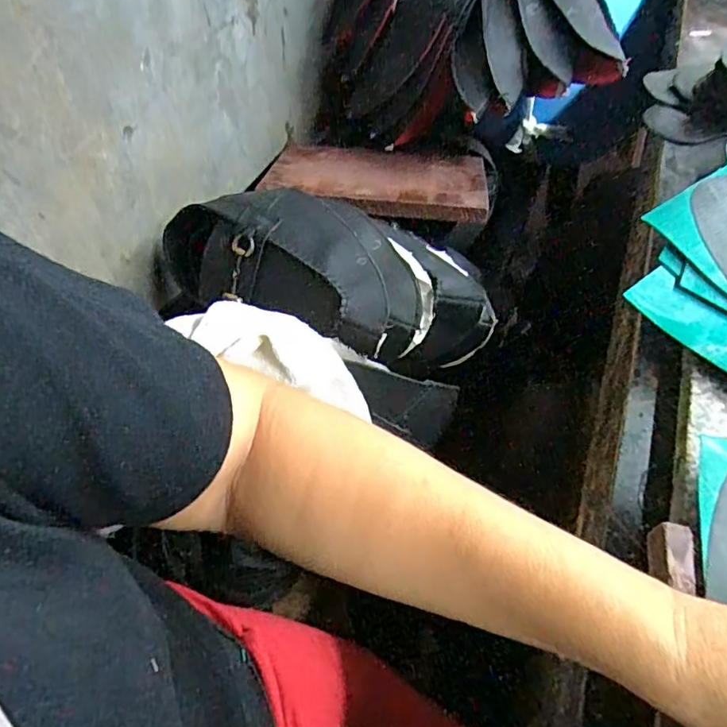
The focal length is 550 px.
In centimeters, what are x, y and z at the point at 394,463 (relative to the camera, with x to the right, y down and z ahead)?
(1.4, 4.6, 26.2)

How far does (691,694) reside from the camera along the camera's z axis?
0.667ft

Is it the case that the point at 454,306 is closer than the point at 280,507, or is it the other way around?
the point at 280,507

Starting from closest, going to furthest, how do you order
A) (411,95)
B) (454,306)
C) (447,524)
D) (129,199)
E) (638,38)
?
1. (447,524)
2. (454,306)
3. (129,199)
4. (411,95)
5. (638,38)

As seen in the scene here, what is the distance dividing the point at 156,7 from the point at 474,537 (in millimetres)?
550

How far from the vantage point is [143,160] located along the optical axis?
55.4 cm

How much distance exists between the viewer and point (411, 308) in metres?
0.483

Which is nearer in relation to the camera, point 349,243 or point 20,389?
point 20,389

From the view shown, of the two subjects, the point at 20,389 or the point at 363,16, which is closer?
the point at 20,389

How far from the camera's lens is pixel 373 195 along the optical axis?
2.147 feet

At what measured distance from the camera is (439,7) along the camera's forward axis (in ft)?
2.141

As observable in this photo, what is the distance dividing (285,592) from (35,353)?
1.351 feet

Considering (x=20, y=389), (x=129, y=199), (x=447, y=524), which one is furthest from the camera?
(x=129, y=199)

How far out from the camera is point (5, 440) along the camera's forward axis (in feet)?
0.570

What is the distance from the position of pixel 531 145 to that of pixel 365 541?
2.441 ft

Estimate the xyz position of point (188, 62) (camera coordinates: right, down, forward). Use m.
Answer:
(-0.184, -0.317, 0.563)

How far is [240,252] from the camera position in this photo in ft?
1.678

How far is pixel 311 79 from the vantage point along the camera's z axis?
74.9cm

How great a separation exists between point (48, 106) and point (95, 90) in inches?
1.91

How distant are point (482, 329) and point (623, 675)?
13.60 inches

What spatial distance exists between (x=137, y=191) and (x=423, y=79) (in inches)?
15.72

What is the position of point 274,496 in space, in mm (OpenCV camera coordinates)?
(-43, 63, 266)

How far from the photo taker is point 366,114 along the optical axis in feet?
2.471
